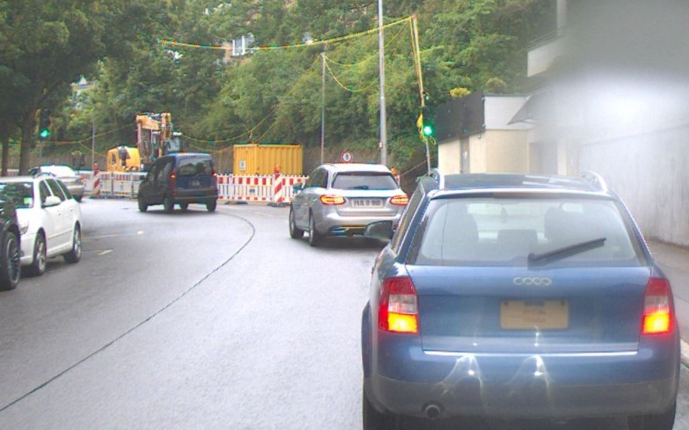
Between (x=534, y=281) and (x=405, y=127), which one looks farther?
(x=405, y=127)

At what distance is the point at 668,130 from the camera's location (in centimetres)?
2031

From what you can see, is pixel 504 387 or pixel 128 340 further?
pixel 128 340

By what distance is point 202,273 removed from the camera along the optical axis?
56.9ft

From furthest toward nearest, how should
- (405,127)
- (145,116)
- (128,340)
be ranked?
(145,116) > (405,127) > (128,340)

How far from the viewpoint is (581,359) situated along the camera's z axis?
5929mm

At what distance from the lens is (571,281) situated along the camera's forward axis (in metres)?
5.96

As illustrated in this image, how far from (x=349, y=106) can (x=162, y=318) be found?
40.3 meters

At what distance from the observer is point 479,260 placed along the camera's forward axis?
20.0ft

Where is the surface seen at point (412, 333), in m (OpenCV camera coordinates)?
(0.33, 0.55, 6.12)

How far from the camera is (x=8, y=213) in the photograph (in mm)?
16885

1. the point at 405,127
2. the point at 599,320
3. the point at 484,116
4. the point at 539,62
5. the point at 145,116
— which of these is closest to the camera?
the point at 599,320

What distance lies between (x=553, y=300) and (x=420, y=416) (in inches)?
32.4

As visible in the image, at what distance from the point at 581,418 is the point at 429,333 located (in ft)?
2.71

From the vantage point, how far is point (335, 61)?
55.9 metres

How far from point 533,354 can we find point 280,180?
41206 mm

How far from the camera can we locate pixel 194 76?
71.8 meters

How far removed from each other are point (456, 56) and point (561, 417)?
143 ft

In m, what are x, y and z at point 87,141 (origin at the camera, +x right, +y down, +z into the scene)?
(-15.21, -4.21, 77.80)

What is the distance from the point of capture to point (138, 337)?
11312 millimetres

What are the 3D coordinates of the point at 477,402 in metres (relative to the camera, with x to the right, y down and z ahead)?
(0.63, 0.84, 5.95)

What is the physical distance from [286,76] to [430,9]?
9372 millimetres

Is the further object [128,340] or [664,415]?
[128,340]
